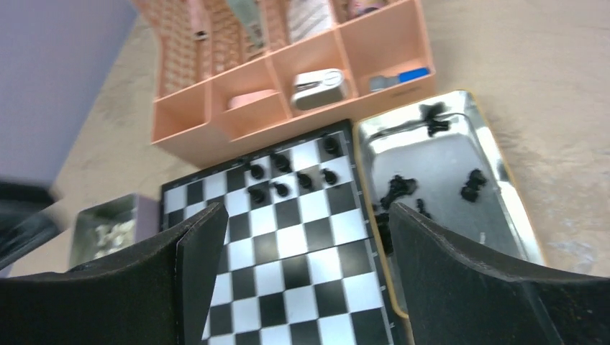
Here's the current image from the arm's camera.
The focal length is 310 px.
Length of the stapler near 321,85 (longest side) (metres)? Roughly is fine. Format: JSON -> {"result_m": 0.06}
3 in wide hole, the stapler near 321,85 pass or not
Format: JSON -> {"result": true}
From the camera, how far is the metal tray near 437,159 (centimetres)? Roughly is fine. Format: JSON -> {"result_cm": 32}
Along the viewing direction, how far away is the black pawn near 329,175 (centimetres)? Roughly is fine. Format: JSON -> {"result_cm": 34}
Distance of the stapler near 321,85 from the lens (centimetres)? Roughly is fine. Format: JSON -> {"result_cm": 35}
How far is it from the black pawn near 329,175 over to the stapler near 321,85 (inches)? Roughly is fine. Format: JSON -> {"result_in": 4}
